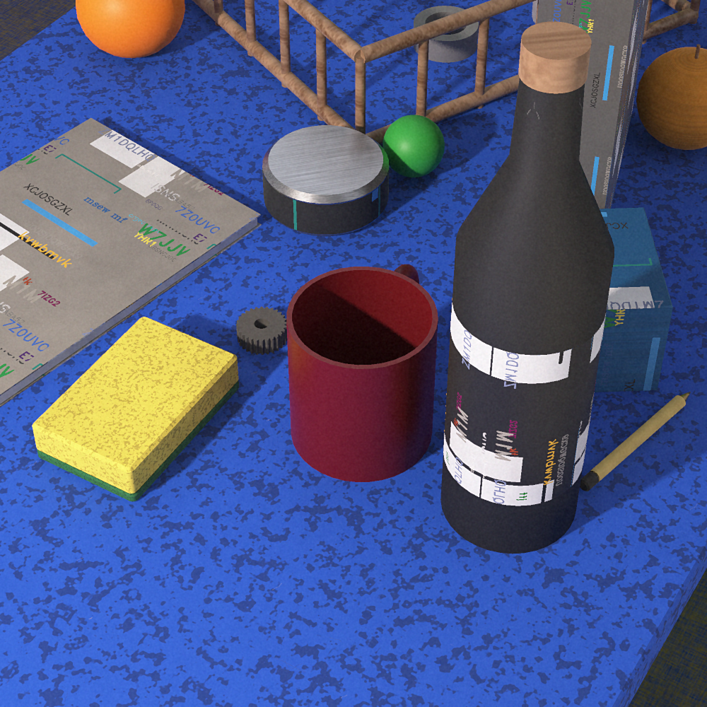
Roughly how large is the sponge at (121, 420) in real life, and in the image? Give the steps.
True size ~ 11.0 cm
Edges: (73, 474), (197, 338)
Size in pixels = sqrt((197 - 73)**2 + (474 - 338)**2) = 184 px
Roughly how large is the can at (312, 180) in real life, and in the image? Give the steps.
True size ~ 8.3 cm
Edges: (263, 180), (388, 180)
Size in pixels = 388 - 263 = 125 px
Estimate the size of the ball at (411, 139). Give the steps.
True size ~ 4.2 cm
Edges: (403, 116), (424, 174)
Size in pixels = sqrt((424 - 403)**2 + (174 - 116)**2) = 62 px
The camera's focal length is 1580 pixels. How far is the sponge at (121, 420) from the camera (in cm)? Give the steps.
Distance from the camera = focal length * true size / size in pixels = 1580 * 11.0 / 184 = 94.5 cm
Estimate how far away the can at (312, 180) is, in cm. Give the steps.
Distance from the camera = focal length * true size / size in pixels = 1580 * 8.3 / 125 = 104.9 cm
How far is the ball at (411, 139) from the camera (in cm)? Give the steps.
Distance from the camera = focal length * true size / size in pixels = 1580 * 4.2 / 62 = 107.0 cm
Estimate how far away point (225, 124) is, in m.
1.15
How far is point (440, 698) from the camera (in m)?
0.79
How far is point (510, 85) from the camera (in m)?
1.16
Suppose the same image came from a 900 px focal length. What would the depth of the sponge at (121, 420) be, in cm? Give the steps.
Distance from the camera = focal length * true size / size in pixels = 900 * 11.0 / 184 = 53.8 cm
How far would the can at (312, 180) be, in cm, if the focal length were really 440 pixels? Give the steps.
Distance from the camera = focal length * true size / size in pixels = 440 * 8.3 / 125 = 29.2 cm
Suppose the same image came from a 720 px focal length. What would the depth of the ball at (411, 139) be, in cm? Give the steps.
Distance from the camera = focal length * true size / size in pixels = 720 * 4.2 / 62 = 48.8 cm
